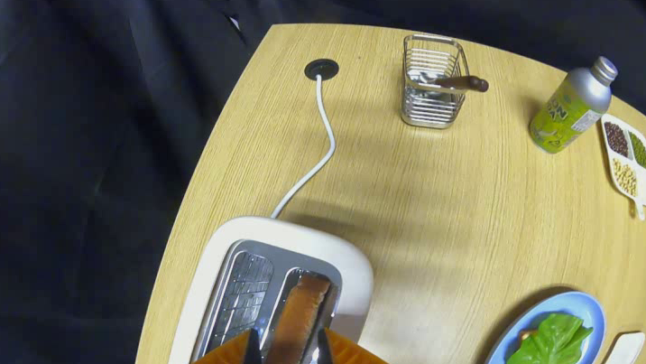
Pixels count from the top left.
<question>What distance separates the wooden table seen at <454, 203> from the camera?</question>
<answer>Approx. 34.1 centimeters</answer>
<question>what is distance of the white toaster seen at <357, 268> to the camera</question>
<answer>Approx. 17.8 centimeters</answer>
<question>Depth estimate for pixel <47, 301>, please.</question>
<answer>Approx. 35.9 centimeters</answer>
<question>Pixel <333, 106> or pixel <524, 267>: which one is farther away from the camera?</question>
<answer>Pixel <333, 106></answer>
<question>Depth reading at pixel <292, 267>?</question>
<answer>Approx. 18.6 centimeters</answer>
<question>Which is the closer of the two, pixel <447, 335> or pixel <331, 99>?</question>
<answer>Pixel <447, 335></answer>
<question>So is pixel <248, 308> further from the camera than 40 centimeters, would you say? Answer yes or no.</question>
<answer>No</answer>
